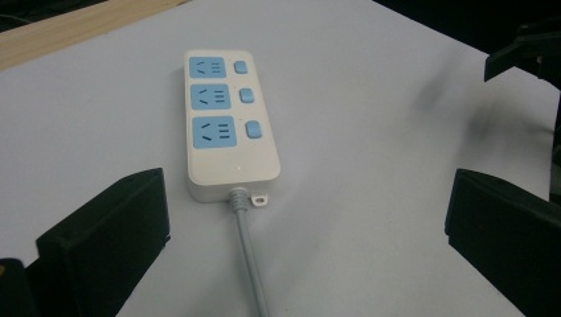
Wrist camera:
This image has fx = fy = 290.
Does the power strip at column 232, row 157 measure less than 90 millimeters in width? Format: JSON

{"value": true}

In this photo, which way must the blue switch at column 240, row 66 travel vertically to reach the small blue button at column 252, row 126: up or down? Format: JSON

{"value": "down"}

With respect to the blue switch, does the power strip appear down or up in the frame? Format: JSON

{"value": "down"}

